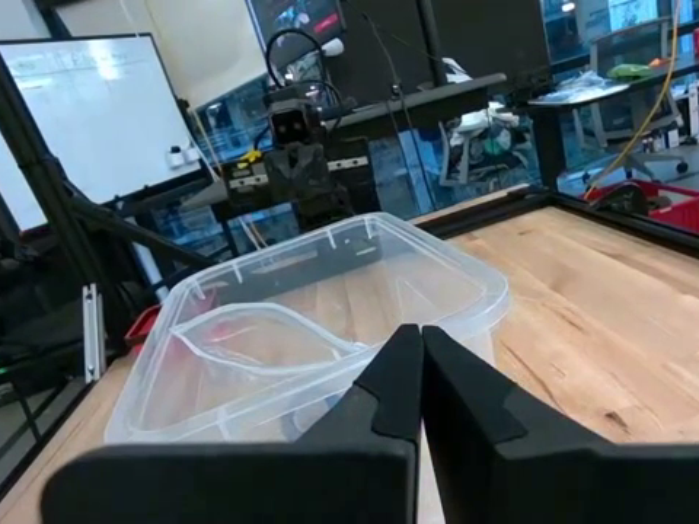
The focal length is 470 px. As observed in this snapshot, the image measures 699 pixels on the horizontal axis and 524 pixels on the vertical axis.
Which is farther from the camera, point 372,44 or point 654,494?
point 372,44

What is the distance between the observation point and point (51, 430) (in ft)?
1.855

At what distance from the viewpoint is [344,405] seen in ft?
0.223

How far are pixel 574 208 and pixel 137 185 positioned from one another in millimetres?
2937

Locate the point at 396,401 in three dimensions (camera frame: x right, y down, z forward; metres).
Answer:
(0.007, 0.020, 0.069)

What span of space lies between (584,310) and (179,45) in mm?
3672

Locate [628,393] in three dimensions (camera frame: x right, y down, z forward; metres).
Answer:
(0.202, 0.095, 0.327)

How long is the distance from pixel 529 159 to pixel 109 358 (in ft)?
9.735

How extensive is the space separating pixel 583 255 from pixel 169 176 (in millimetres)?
3136

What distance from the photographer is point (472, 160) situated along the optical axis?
312.8 centimetres

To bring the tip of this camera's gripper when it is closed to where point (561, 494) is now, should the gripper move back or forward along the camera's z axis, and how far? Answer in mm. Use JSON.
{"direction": "back", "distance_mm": 69}

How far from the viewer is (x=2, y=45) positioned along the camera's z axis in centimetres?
253.4

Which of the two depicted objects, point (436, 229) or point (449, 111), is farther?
point (436, 229)

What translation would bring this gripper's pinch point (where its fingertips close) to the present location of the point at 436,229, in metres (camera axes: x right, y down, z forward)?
(0.134, -0.075, 0.697)

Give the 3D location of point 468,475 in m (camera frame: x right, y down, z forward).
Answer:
(0.017, 0.031, 0.066)

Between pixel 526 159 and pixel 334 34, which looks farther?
pixel 526 159

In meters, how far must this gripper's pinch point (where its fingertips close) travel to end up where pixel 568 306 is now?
0.408

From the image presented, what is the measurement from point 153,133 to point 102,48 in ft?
1.816

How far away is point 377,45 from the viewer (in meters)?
1.661

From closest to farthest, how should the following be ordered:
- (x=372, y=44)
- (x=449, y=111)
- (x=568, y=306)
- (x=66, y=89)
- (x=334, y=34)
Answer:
(x=568, y=306) < (x=449, y=111) < (x=334, y=34) < (x=372, y=44) < (x=66, y=89)

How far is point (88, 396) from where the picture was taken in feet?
2.059

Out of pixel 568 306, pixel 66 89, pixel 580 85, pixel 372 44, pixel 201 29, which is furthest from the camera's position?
pixel 201 29

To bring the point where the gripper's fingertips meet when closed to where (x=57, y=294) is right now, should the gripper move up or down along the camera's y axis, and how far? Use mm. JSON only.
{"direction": "down", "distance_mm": 114}

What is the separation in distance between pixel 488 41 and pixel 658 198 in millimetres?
1315

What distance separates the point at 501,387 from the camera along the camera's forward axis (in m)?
0.072

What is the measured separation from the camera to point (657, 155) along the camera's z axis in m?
3.363

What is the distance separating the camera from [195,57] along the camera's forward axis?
3.467 metres
